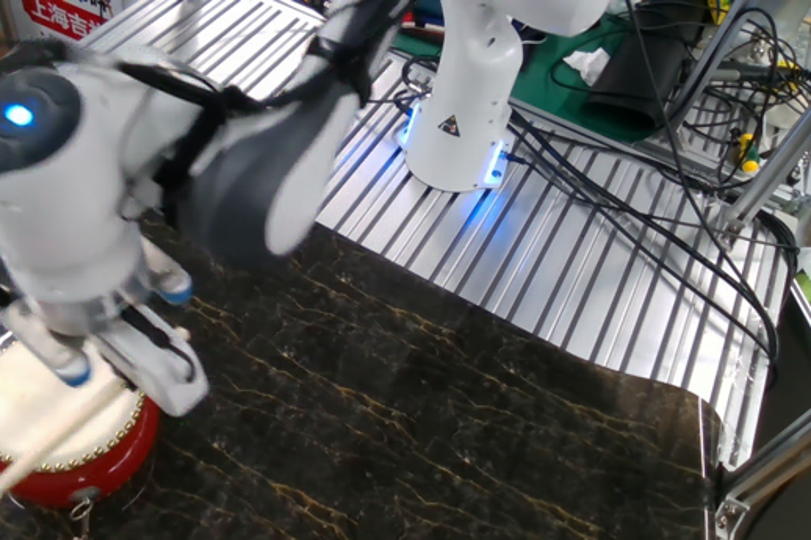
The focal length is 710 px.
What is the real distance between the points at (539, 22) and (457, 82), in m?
0.149
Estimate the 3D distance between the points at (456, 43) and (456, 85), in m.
0.061
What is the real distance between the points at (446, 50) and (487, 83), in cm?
7.4
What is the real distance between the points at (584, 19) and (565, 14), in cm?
2.6
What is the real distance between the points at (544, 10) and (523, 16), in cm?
3.3
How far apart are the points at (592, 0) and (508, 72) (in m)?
0.160
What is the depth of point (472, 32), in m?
0.940
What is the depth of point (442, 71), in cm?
101.1
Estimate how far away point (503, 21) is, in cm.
97.3
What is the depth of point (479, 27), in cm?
94.4
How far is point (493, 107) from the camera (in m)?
1.017
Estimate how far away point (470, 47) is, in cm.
94.8
